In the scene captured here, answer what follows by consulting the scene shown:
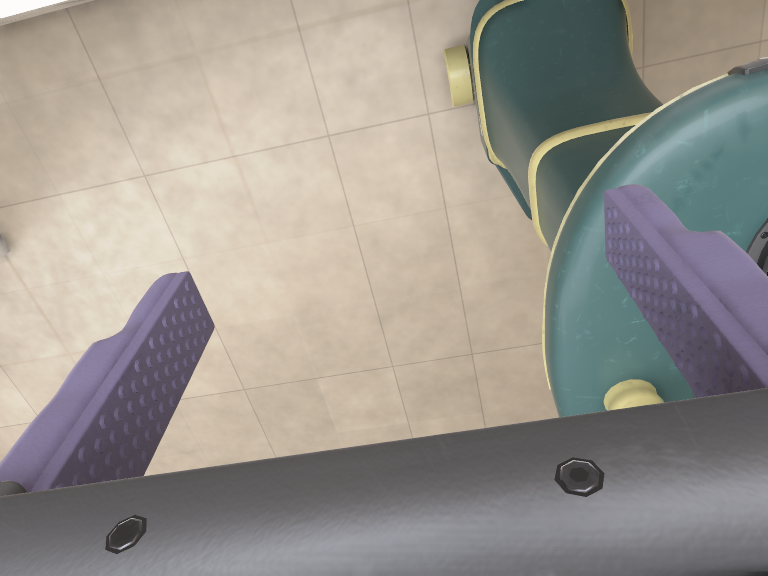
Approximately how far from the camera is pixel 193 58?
1566 millimetres

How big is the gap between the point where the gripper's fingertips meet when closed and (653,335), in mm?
393

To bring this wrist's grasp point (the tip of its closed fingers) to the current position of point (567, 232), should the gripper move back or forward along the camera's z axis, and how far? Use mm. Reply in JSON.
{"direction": "forward", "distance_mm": 301}

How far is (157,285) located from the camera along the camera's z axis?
0.149m

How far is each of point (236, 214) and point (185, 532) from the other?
1828 millimetres

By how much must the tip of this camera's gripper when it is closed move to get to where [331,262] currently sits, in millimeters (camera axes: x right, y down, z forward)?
(-180, -80, 1742)

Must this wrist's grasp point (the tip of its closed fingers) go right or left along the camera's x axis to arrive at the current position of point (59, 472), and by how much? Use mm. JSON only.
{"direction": "left", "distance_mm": 58}

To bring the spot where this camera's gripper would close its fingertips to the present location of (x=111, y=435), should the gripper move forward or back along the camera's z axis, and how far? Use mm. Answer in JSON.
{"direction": "back", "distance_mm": 42}

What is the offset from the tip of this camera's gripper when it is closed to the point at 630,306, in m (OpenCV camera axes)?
(0.199, 0.022, 0.305)

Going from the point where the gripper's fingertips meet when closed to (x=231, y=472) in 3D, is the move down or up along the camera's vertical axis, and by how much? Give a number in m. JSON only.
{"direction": "down", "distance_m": 0.029}

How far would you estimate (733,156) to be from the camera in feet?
1.286

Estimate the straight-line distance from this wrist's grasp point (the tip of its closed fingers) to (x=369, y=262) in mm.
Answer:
1740

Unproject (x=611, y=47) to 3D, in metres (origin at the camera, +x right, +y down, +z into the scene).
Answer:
(0.467, -0.494, 1.150)

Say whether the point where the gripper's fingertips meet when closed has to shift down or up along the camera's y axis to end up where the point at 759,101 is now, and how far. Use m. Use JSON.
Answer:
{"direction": "up", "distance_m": 0.118}

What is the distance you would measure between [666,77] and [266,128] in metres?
1.142

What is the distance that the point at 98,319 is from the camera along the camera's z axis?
205.1 cm

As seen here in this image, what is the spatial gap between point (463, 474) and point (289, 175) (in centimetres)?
174.3

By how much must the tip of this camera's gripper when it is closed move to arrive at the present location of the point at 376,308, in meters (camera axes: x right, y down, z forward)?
(-0.029, 0.079, 1.835)

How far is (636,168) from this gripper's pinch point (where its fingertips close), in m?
0.319

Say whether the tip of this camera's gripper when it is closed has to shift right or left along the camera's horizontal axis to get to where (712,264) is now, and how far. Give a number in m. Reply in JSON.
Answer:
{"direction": "right", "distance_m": 0.057}
